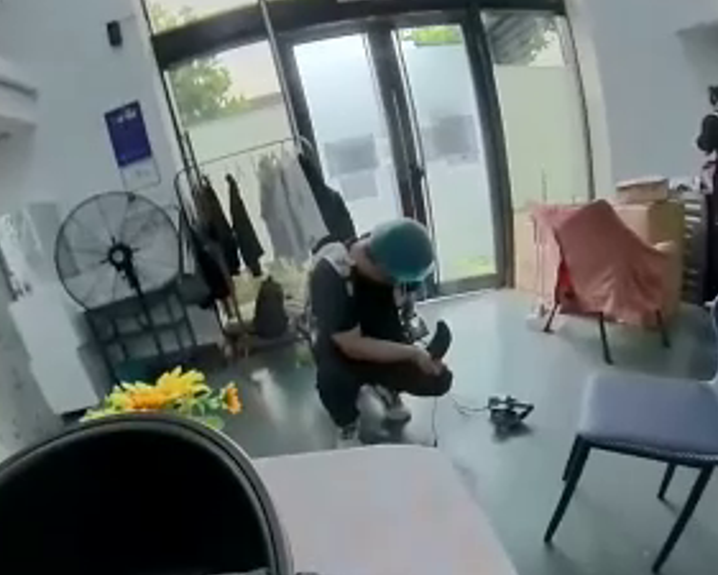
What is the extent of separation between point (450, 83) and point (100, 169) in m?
2.88

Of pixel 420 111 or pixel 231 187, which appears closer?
pixel 231 187

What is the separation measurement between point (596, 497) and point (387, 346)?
87.4 cm

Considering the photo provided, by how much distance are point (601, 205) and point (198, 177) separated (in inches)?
96.73

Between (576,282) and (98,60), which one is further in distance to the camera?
(98,60)

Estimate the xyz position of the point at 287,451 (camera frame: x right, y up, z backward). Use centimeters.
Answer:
(-31.9, -74.7, -164.2)

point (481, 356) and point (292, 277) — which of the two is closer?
point (481, 356)

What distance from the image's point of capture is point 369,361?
1352mm

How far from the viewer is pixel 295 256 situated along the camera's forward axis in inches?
110.05

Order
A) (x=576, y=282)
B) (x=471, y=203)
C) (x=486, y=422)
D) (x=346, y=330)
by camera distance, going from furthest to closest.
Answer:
(x=471, y=203)
(x=576, y=282)
(x=486, y=422)
(x=346, y=330)

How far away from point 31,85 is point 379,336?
10.803 feet

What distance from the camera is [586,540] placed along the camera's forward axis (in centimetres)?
92.3

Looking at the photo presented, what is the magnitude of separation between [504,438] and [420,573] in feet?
4.55

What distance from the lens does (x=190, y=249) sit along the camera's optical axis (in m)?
2.79

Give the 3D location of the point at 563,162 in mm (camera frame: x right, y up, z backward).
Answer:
(1872, 1197, -3523)

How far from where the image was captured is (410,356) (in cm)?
131.8

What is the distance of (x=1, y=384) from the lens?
2.34 metres

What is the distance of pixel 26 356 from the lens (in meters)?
2.36

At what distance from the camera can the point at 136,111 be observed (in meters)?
2.63

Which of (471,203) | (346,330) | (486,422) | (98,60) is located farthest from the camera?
(471,203)

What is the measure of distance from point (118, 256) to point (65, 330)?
78.7cm

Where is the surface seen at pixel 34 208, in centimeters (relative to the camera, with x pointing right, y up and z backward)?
(-237.9, 74.6, -236.7)

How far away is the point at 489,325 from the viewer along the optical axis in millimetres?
2727
